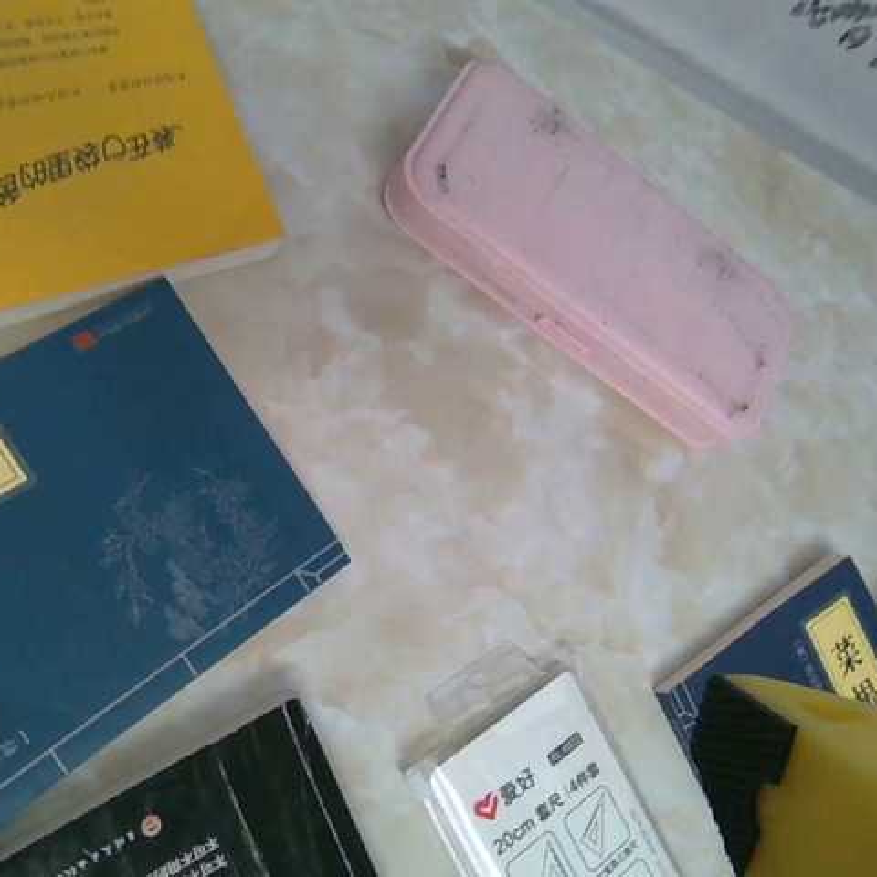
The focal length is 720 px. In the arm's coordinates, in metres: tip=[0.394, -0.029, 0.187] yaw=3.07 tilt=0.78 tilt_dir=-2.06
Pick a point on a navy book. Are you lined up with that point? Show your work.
Navy book: at (81, 521)
Spot straight below the gripper: (164, 656)
Error right in the image ≈ -0.030 m
Error up in the image ≈ 0.044 m
Image right, in the arm's axes = (cos(yaw), sin(yaw)) = (cos(3.07), sin(3.07)) = (-0.997, 0.072)
Image up, in the arm's axes = (-sin(yaw), cos(yaw)) = (-0.072, -0.997)
Move = error right × image right + error up × image up = -0.030 × (-0.997, 0.072) + 0.044 × (-0.072, -0.997) = (0.027, -0.046) m
Goal = tip + move = (0.394, -0.029) + (0.027, -0.046) = (0.421, -0.075) m
Length of the move = √(0.027² + (-0.046)²) = 0.053 m
Lined up (within 0.02 m)? 0.053 ≥ 0.02, so no
